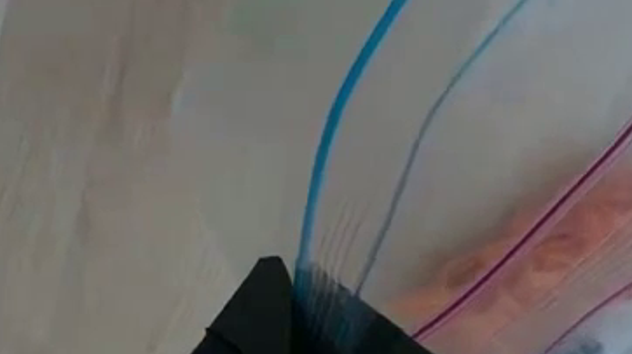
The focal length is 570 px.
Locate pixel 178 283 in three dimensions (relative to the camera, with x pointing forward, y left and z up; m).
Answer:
(0.240, 0.060, -0.046)

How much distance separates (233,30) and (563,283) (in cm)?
18.5

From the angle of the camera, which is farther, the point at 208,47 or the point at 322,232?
the point at 322,232

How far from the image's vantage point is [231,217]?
239 millimetres

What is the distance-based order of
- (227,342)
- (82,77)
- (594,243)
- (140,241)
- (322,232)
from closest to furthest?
(227,342) < (82,77) < (140,241) < (322,232) < (594,243)

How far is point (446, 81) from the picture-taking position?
250 mm

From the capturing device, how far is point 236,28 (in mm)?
219

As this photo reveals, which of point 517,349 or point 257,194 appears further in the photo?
point 517,349

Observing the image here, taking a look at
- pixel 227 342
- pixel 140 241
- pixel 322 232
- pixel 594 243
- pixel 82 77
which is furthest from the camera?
pixel 594 243

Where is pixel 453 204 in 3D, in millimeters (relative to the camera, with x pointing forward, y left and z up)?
(267, -60, -13)

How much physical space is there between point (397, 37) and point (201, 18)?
80 mm

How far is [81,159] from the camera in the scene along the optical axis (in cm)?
21.4

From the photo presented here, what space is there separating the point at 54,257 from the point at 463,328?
0.179m

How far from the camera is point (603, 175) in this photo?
11.20 inches

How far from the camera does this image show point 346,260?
0.260m

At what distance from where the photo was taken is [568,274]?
0.276 m

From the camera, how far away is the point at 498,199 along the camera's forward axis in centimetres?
27.3

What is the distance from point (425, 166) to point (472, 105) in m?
0.032

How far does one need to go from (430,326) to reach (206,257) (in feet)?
0.346

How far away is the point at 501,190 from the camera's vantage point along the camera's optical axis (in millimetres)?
272

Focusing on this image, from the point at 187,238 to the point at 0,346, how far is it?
93 millimetres

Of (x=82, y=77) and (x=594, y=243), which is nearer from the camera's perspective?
(x=82, y=77)

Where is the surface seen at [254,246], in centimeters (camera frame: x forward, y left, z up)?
(24.5, 2.7, -3.0)
